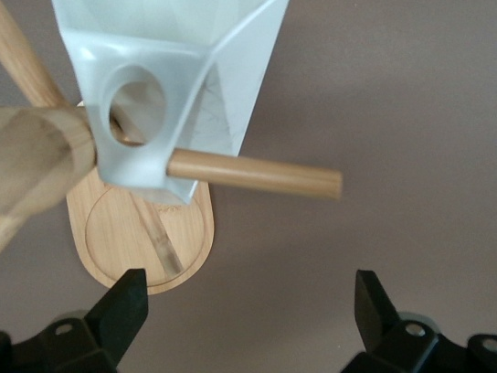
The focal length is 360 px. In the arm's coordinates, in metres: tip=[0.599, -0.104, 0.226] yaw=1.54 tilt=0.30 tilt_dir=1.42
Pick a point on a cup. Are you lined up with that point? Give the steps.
Cup: at (170, 18)
Where the gripper would land: (202, 192)
Error right in the picture: about -0.028 m
Error up in the picture: about 0.128 m
Picture right, in the arm's axes = (cos(yaw), sin(yaw)) = (cos(1.54), sin(1.54)) = (0.031, 1.000)
Picture up, in the arm's axes = (-sin(yaw), cos(yaw)) = (-1.000, 0.031)
Move = error right * picture right + error up * picture up = -0.028 * (0.031, 1.000) + 0.128 * (-1.000, 0.031) = (-0.129, -0.024) m
Target = tip + move = (0.599, -0.104) + (-0.129, -0.024) = (0.470, -0.128) m
Distance to move = sqrt((-0.129)^2 + (-0.024)^2) = 0.131 m
Lined up (within 0.02 m)? 0.131 >= 0.02, so no
